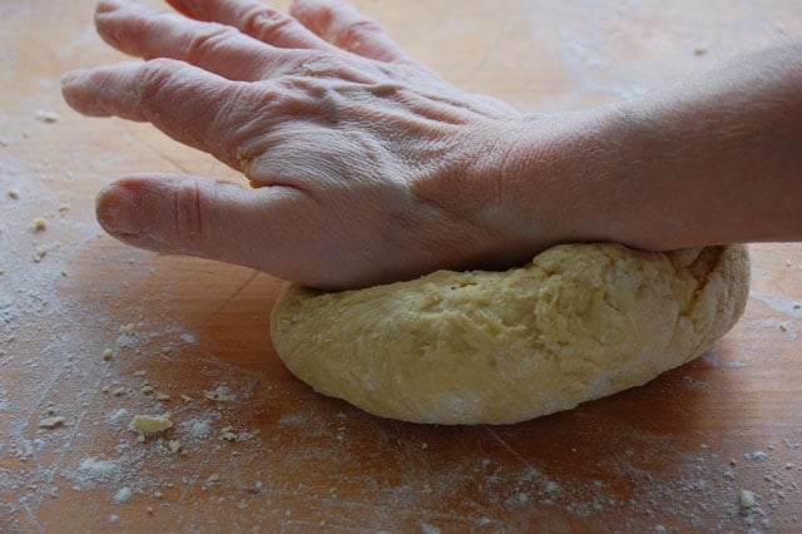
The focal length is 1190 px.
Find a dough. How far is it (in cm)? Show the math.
Location: (511, 334)
Edges: (286, 364), (744, 300)
Size in pixels = √((744 − 286)² + (364 − 300)²) = 462 px
Real size ≈ 15.5 cm
Distance = focal length × real size ÷ size in pixels = 1190 × 15.5 ÷ 462 = 39.9 cm
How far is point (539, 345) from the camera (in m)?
0.39
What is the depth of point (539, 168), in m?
0.40
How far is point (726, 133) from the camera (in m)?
0.36
